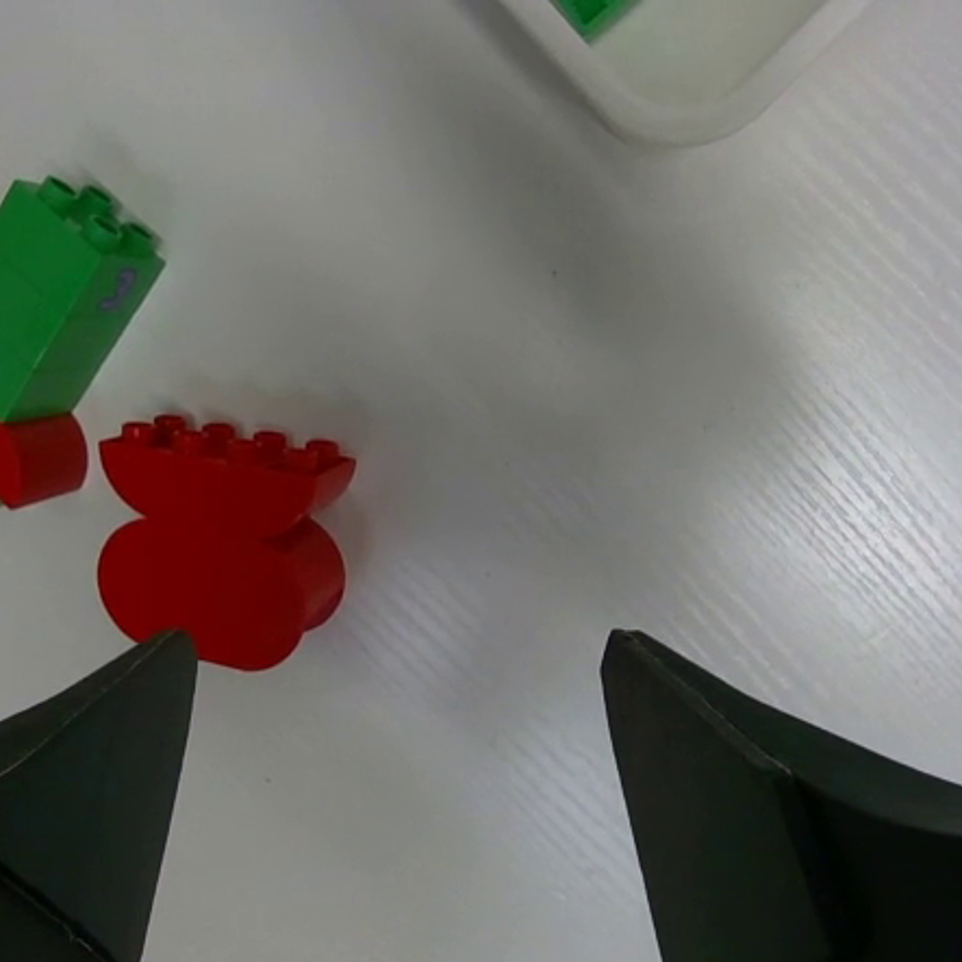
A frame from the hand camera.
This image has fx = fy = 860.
<question>Figure out whether the red lego at pixel (226,537) lies left or right of the hand. Reply in plain English.</question>
<answer>With the gripper as reference, the red lego at pixel (226,537) sits to the left.</answer>
<question>Robot self-check: advance 0.1 metres in gripper direction; still short of the red lego at pixel (226,537)?</question>
<answer>no</answer>
